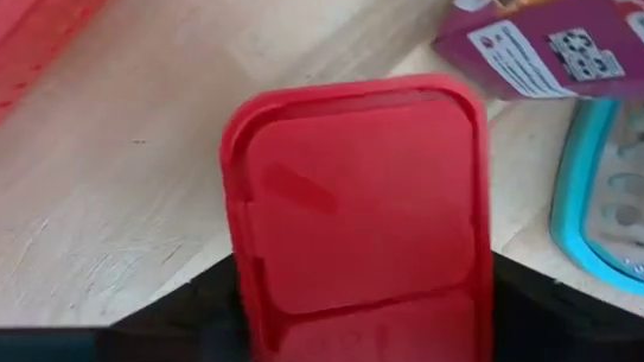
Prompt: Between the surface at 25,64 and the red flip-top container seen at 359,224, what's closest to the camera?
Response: the red flip-top container seen at 359,224

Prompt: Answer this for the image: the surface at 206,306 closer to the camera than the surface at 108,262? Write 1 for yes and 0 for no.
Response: 1

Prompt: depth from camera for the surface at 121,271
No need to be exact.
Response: ~139 millimeters

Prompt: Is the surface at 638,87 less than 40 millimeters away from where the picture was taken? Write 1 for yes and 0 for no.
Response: 0

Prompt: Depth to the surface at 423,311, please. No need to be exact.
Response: ~71 millimeters

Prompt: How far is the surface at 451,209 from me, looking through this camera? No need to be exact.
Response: ~69 millimeters

